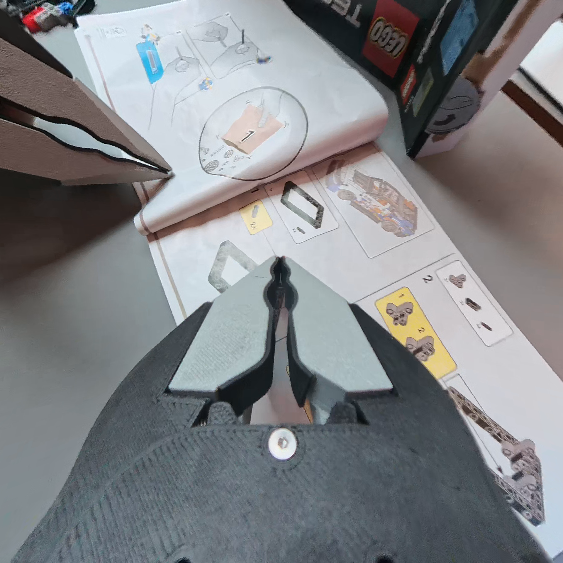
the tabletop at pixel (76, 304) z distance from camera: 0.156 meters
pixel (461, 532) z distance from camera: 0.039 meters
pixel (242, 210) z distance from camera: 0.172 meters
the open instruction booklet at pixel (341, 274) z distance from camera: 0.160 meters
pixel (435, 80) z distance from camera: 0.158 meters
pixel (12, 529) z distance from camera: 0.122 meters
